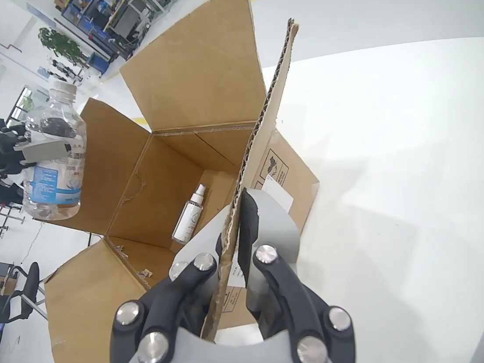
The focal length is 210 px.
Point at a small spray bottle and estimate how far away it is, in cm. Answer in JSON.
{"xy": [187, 221], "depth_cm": 43.5}
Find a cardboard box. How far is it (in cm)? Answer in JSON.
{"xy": [197, 86], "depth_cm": 24.6}
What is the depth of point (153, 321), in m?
0.06
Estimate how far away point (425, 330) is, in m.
0.21
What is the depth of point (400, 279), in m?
0.24
